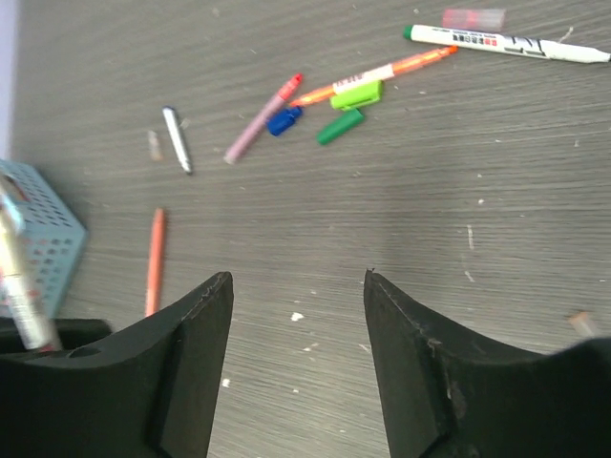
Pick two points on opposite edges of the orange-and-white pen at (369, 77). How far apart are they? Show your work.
Physical size: about 13.6 cm
Edges: (290, 104), (456, 48)
Size in the image = sqrt((456 - 290)^2 + (104 - 48)^2) = 175 px
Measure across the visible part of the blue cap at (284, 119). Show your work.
Physical size: about 3.4 cm
Edges: (269, 131), (300, 108)
Size in the image = sqrt((300 - 269)^2 + (131 - 108)^2) = 39 px
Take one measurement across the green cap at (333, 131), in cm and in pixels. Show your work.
Physical size: about 4.0 cm
Edges: (319, 142), (359, 112)
Size in the image = sqrt((359 - 319)^2 + (142 - 112)^2) = 50 px
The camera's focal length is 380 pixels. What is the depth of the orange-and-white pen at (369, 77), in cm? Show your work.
Depth = focal length * physical size / size in the image = 380 * 13.6 / 175 = 29.5 cm
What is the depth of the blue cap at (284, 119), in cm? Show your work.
Depth = focal length * physical size / size in the image = 380 * 3.4 / 39 = 33.1 cm
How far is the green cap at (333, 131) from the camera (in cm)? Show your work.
Depth = focal length * physical size / size in the image = 380 * 4.0 / 50 = 30.4 cm
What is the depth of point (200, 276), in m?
0.382
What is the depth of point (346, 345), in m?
0.297
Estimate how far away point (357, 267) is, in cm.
29.5
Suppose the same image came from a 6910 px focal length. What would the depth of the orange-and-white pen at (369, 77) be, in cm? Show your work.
Depth = focal length * physical size / size in the image = 6910 * 13.6 / 175 = 537.0 cm
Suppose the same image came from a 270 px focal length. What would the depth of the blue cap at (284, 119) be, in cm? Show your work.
Depth = focal length * physical size / size in the image = 270 * 3.4 / 39 = 23.5 cm
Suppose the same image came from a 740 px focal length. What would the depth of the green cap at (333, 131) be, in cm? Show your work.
Depth = focal length * physical size / size in the image = 740 * 4.0 / 50 = 59.2 cm
